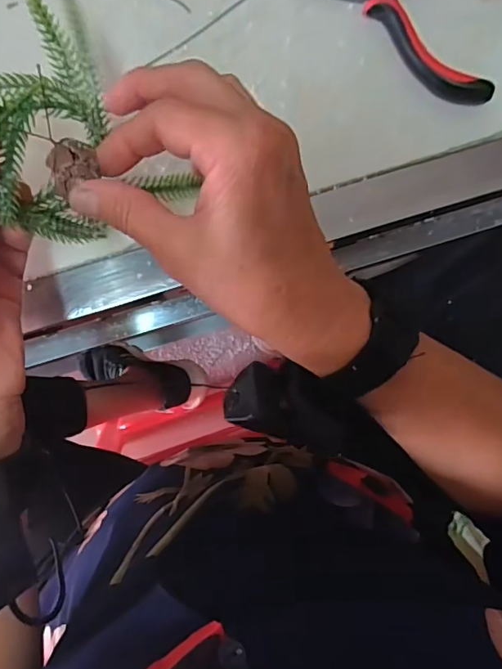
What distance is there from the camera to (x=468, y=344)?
52.1 centimetres

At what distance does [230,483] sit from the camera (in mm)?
310

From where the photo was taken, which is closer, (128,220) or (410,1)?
(128,220)

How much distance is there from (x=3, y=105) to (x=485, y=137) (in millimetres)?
262

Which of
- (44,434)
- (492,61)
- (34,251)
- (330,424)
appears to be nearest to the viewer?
(330,424)

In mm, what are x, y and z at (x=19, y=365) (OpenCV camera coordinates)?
(-105, 14, 212)

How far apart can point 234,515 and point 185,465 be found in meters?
0.091

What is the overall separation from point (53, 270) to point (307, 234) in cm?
16.3

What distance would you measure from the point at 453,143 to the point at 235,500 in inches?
9.85

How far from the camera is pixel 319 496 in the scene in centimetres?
31.3

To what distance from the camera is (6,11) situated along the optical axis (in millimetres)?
296

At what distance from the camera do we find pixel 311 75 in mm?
310

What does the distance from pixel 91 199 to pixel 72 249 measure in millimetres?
86

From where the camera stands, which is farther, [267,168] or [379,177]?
[379,177]

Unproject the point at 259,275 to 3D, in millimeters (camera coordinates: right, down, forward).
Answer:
(3, -22, 201)

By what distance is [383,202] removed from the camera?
312 mm

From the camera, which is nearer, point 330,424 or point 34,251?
point 330,424

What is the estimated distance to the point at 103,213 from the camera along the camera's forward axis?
0.219 meters

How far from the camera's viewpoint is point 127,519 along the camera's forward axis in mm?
316

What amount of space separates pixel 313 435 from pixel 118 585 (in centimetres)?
14.1

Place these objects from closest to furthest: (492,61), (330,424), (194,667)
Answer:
(194,667) → (330,424) → (492,61)

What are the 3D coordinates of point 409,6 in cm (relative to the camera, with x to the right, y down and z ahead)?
(8.6, -18.0, 31.0)

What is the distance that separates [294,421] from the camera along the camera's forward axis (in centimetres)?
23.6
